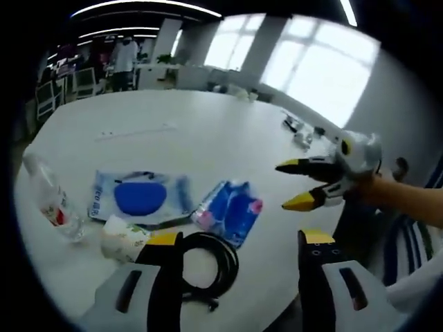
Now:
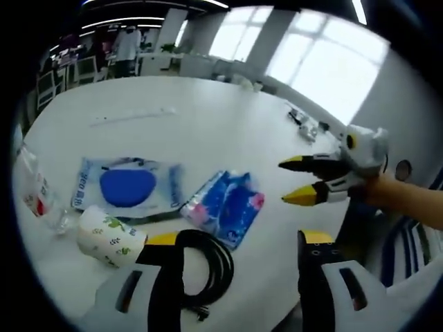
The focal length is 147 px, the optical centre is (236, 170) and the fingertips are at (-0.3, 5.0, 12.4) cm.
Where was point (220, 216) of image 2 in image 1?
[225, 219]
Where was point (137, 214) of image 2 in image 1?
[152, 221]
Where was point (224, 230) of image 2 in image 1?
[229, 232]
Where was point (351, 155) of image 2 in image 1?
[345, 160]
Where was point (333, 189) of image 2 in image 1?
[329, 195]
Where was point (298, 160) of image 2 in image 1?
[294, 164]
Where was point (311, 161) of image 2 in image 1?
[307, 164]
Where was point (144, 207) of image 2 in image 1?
[157, 215]
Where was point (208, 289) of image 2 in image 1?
[217, 282]
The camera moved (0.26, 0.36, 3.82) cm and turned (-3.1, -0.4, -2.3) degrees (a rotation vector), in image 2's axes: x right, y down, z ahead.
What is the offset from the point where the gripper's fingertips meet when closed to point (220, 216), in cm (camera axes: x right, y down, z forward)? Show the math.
Same point in image 1: (225, 219)
Lens distortion: small
With the camera's turn undone = (225, 219) rotated by (3.1, 0.4, 2.3) degrees = (224, 210)
Shift in y = 210 - 216 = -6 px, too small to triangulate
Estimated depth: about 20.0 cm
Right of the camera = (x - centre x) * depth / focal length = (220 - 236) * 20.0 / 147 = -2.2 cm
Down from the camera = (y - centre y) * depth / focal length = (216 - 170) * 20.0 / 147 = 6.3 cm
Offset = (right, down, depth) - fingertips = (-2.2, 6.3, 20.0) - (-0.3, 5.0, 12.4) = (-1.9, 1.3, 7.6) cm
Would closing now pinch that exact spot? no
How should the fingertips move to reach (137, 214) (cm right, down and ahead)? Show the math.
Same point in image 1: (152, 221)
Lens distortion: too large to triangulate
Estimated depth: about 17.1 cm
Right of the camera: about -14.4 cm
Down from the camera: about 6.3 cm
Offset = (right, down, depth) - fingertips = (-14.4, 6.3, 17.1) - (-0.3, 5.0, 12.4) = (-14.1, 1.3, 4.7) cm
Would closing now pinch that exact spot? no
